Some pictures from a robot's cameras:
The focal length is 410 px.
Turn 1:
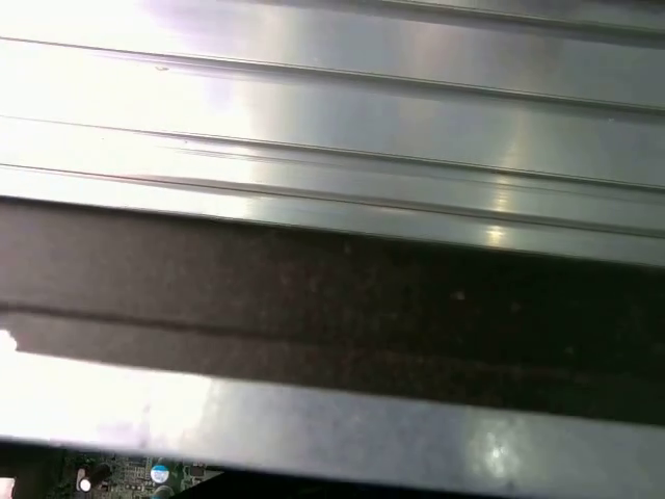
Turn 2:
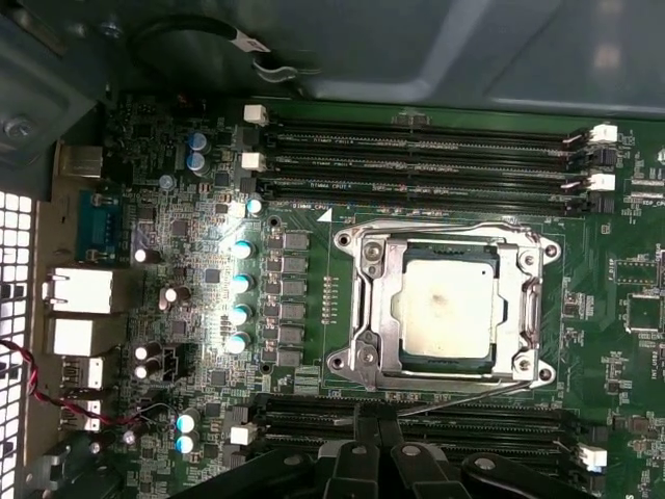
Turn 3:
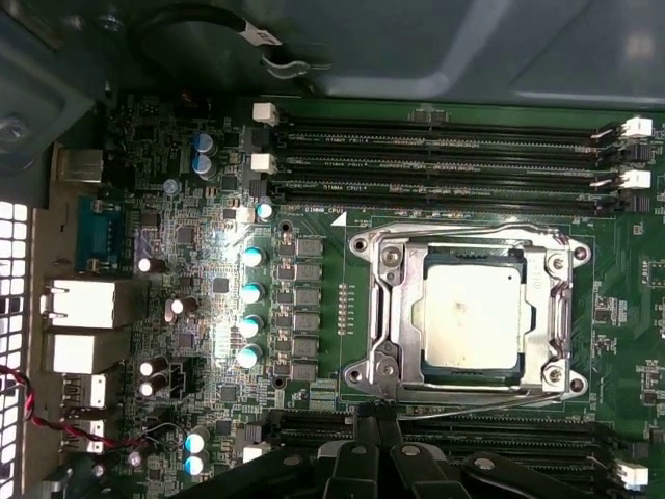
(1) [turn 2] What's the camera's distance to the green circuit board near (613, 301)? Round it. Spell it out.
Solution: nineteen centimetres
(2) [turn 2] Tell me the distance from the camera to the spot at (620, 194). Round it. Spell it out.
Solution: nineteen centimetres
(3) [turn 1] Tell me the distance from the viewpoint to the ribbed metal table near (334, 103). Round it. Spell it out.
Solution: twenty-one centimetres
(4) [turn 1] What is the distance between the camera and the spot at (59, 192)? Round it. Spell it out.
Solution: twenty-two centimetres
